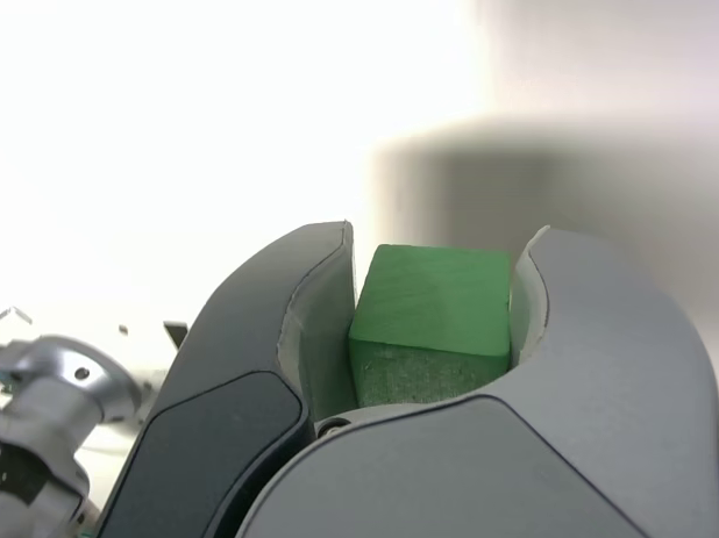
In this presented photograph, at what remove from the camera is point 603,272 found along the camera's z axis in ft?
0.268

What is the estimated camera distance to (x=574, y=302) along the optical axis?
0.250ft

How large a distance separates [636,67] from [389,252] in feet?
0.409

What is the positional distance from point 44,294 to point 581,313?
0.378 meters

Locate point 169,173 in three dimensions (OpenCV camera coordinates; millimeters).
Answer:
(-102, -51, 242)

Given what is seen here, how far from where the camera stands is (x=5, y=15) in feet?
0.680

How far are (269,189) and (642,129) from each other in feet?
0.549

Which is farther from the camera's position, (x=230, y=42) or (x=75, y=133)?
(x=75, y=133)

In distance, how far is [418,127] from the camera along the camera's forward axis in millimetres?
197

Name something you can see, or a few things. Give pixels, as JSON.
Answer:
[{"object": "green cube", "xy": [431, 325]}]

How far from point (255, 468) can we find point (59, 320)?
36.5cm

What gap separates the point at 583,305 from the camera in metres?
0.075

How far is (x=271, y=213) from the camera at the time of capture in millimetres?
242

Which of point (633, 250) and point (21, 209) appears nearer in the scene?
point (633, 250)

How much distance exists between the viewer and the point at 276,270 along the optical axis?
0.095 meters

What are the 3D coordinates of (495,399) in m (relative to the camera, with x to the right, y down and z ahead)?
(0.018, 0.018, 0.062)

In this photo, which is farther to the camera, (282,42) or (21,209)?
(21,209)

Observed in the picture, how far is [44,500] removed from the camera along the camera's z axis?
0.322 m
